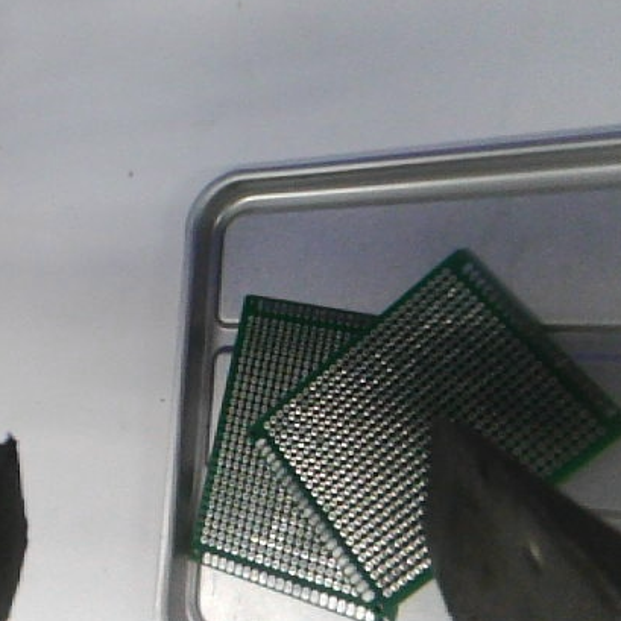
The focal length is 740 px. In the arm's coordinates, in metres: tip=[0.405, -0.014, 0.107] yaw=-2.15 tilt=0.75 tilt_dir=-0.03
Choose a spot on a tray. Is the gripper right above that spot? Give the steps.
Tray: pixel (583, 222)
Where the gripper would land: (369, 483)
Gap right in the picture ≈ 0.058 m
Gap up in the picture ≈ 0.059 m
Picture right, in the arm's axes = (cos(yaw), sin(yaw)) = (cos(-2.15), sin(-2.15)) = (-0.547, -0.837)
Picture up, in the arm's axes = (-sin(yaw), cos(yaw)) = (0.837, -0.547)
Move = gap right × picture right + gap up × picture up = 0.058 × (-0.547, -0.837) + 0.059 × (0.837, -0.547) = (0.018, -0.081) m
Goal = tip + move = (0.405, -0.014) + (0.018, -0.081) = (0.423, -0.095) m
Distance to move = √(0.018² + (-0.081)²) = 0.083 m
Lined up (within 0.02 m)? 0.083 ≥ 0.02, so no
